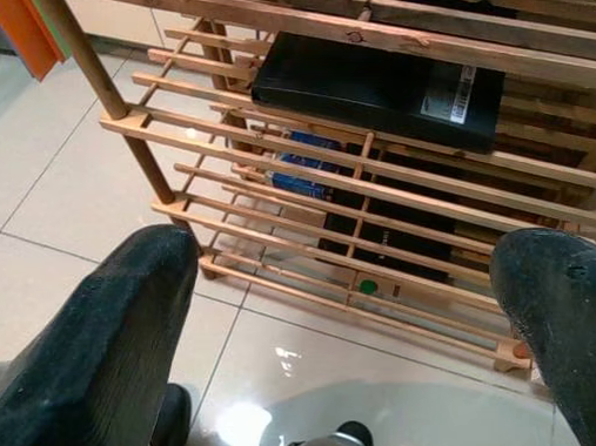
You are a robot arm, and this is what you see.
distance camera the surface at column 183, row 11 0.349 m
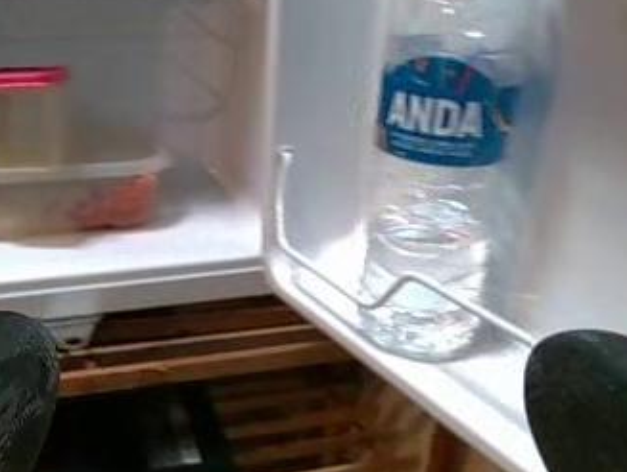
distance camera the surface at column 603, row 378 0.087 m
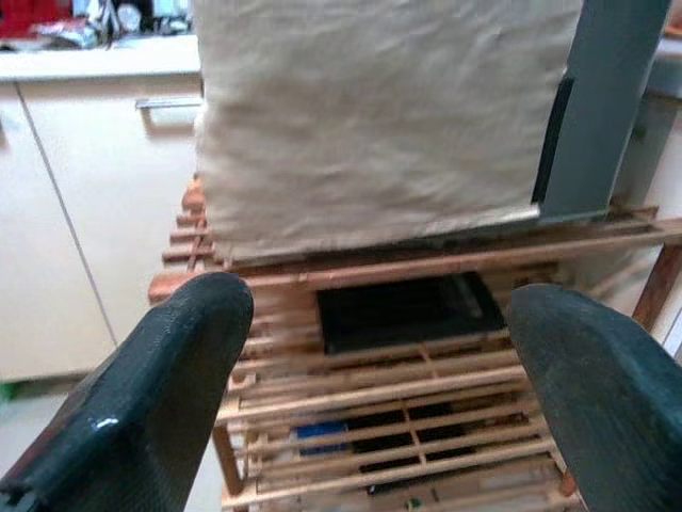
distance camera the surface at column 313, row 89 0.346 m
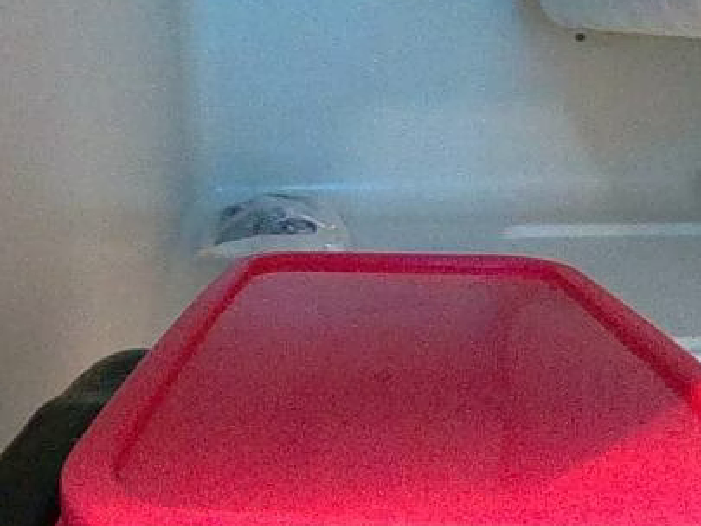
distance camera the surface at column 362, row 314 0.090 m
